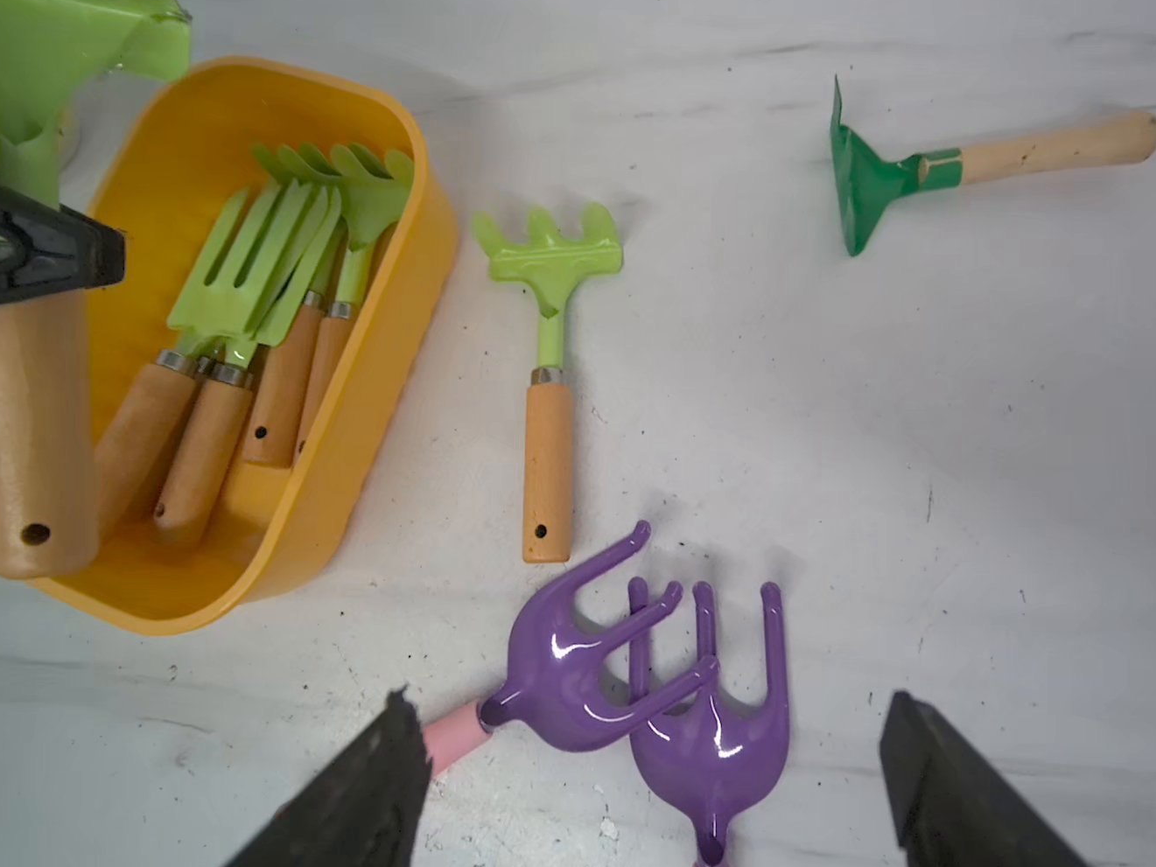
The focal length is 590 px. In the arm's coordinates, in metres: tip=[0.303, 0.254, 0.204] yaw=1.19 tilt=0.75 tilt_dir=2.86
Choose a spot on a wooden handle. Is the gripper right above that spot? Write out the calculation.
Wooden handle: at (31, 336)
Going straight down, the gripper lands at: (698, 636)
Error right in the image ~ -0.200 m
Error up in the image ~ 0.088 m
Image right, in the arm's axes = (cos(yaw), sin(yaw)) = (cos(1.19), sin(1.19)) = (0.372, 0.928)
Image up, in the arm's axes = (-sin(yaw), cos(yaw)) = (-0.928, 0.372)
Move = error right * image right + error up * image up = -0.200 * (0.372, 0.928) + 0.088 * (-0.928, 0.372) = (-0.156, -0.153) m
Target = tip + move = (0.303, 0.254) + (-0.156, -0.153) = (0.147, 0.101) m
Distance to move = sqrt((-0.156)**2 + (-0.153)**2) = 0.219 m
Lined up (within 0.02 m)? 0.219 >= 0.02, so no
